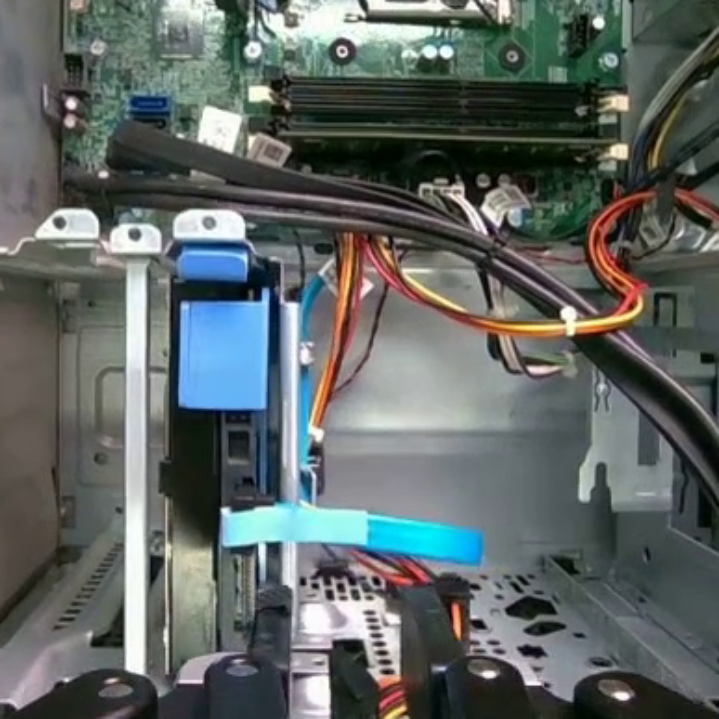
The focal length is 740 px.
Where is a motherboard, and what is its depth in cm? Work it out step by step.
Pixel: (400, 25)
Opposite edges: (65, 52), (621, 52)
Size in pixels = 621 - 65 = 556 px
True size: about 24.4 cm
Distance = focal length * true size / size in pixels = 740 * 24.4 / 556 = 32.5 cm
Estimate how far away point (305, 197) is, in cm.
24.9
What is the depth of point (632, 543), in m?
0.32
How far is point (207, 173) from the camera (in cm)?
25.0
